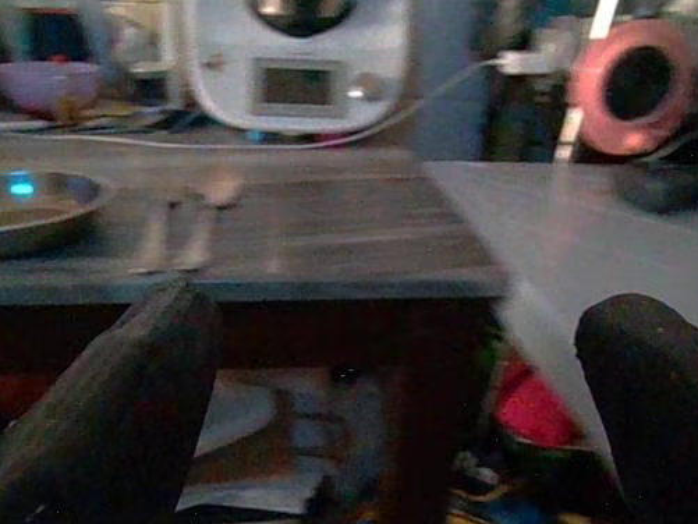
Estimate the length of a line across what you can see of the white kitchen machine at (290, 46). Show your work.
Actual size: about 30.4 cm
Edge pixels: (187, 46), (413, 46)
Size in the image = 413 - 187 = 226 px
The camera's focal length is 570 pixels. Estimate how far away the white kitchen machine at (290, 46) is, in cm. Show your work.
Depth = focal length * actual size / size in the image = 570 * 30.4 / 226 = 76.7 cm
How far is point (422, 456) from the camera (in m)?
0.485
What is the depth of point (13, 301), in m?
0.388
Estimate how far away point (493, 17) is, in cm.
101.2
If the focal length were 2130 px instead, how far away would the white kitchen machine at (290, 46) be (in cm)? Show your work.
Depth = focal length * actual size / size in the image = 2130 * 30.4 / 226 = 286.5 cm
